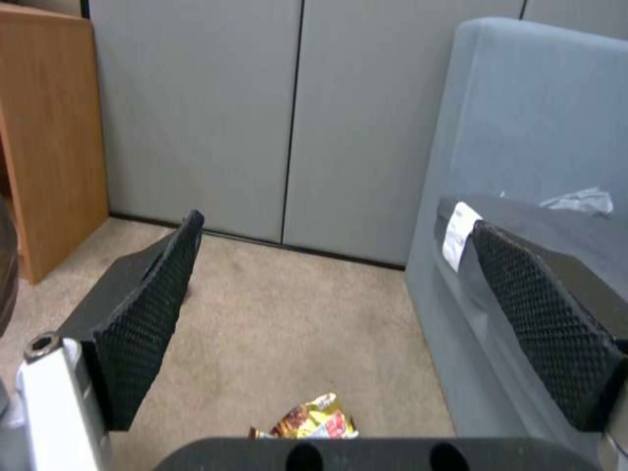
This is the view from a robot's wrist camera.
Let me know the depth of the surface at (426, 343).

Roughly 771 mm.

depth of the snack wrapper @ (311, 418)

Roughly 532 mm.

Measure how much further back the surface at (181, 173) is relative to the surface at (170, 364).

Roughly 338 mm.

